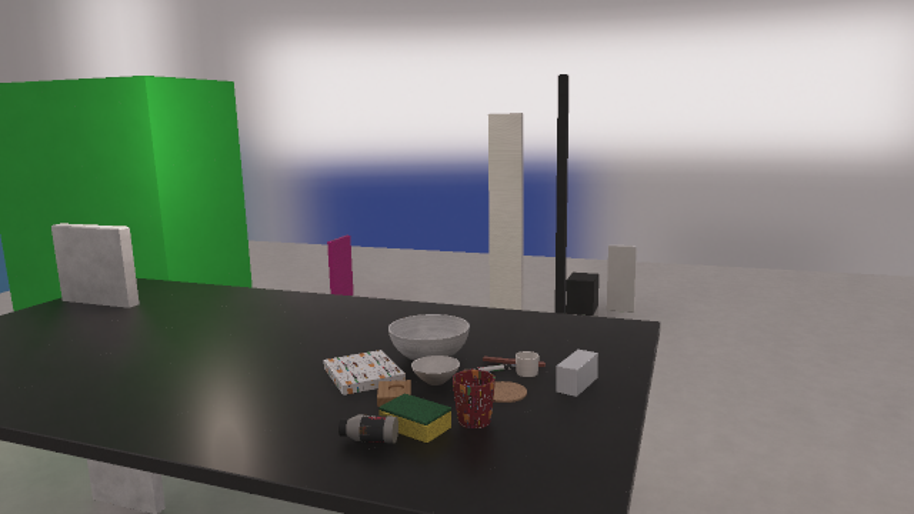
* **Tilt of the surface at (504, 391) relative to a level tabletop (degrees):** 0 deg
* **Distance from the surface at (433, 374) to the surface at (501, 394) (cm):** 14.1 centimeters
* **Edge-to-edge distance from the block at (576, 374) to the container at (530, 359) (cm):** 7.0 centimeters
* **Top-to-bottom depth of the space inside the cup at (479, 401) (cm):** 7.7 centimeters
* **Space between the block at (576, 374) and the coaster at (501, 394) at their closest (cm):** 5.7 centimeters
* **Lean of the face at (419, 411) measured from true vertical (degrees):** 89 deg
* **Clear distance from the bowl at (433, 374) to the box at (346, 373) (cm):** 1.9 centimeters
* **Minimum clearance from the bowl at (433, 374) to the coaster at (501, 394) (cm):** 6.2 centimeters
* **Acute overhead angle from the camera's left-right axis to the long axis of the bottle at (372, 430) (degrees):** 9 deg
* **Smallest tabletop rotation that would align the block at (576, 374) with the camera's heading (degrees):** 34 deg
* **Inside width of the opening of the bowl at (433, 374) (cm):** 9.5 centimeters
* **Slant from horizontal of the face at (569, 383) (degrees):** 90 deg
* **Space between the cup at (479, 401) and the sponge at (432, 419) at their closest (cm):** 1.4 centimeters
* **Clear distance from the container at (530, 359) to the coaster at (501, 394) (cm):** 4.5 centimeters
